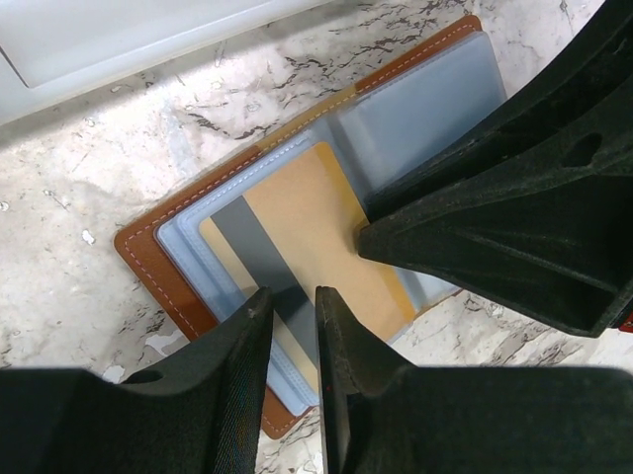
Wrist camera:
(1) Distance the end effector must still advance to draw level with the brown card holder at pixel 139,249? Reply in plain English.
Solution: For the fingertips to be even with the brown card holder at pixel 139,249, the arm must advance 0.5 cm.
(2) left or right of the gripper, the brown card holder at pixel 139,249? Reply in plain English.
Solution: From the hand's current position, the brown card holder at pixel 139,249 is to the left.
